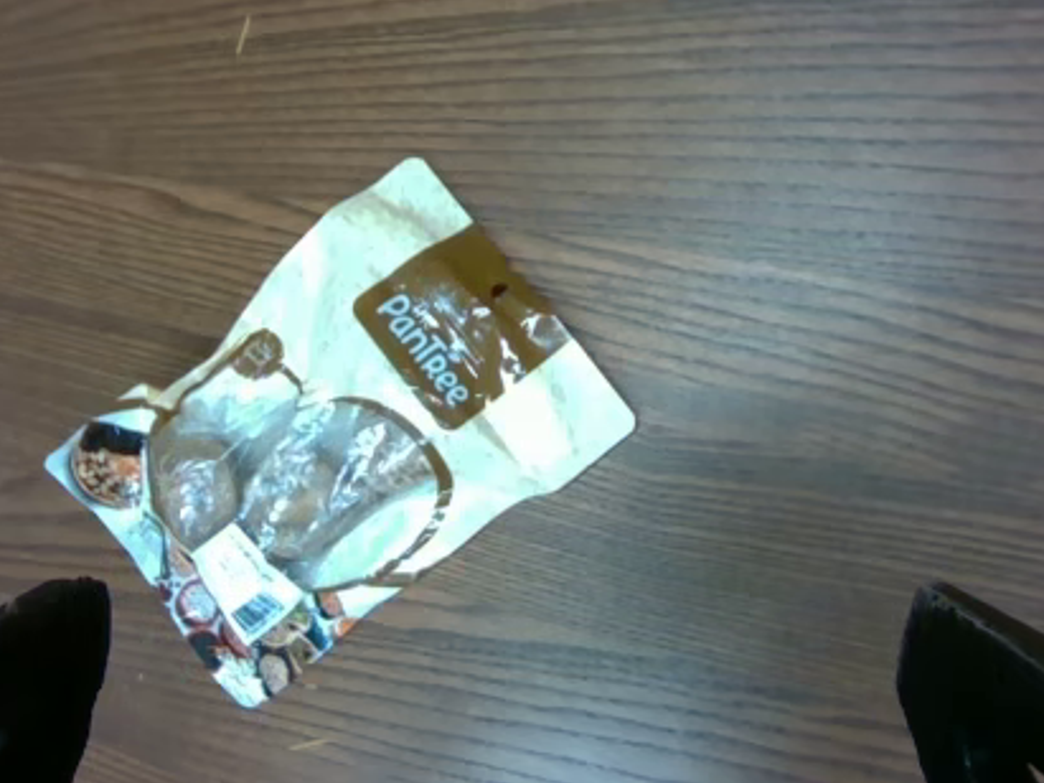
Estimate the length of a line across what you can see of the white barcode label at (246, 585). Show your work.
Actual size ≈ 4.7 cm
Edge pixels: (209, 542), (277, 621)
Apparent size = √((277 - 209)² + (621 - 542)²) = 104 px
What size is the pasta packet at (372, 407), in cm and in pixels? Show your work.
Actual size ≈ 22.0 cm
Edge pixels: (155, 583), (525, 285)
Apparent size = √((525 - 155)² + (583 - 285)²) = 475 px
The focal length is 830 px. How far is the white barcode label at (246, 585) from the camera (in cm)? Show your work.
Depth = focal length · actual size / apparent size = 830 · 4.7 / 104 = 37.5 cm
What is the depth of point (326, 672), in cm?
37.8
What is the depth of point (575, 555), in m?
0.349
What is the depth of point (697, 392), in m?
0.339
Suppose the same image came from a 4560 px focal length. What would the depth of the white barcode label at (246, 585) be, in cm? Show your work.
Depth = focal length · actual size / apparent size = 4560 · 4.7 / 104 = 206.1 cm
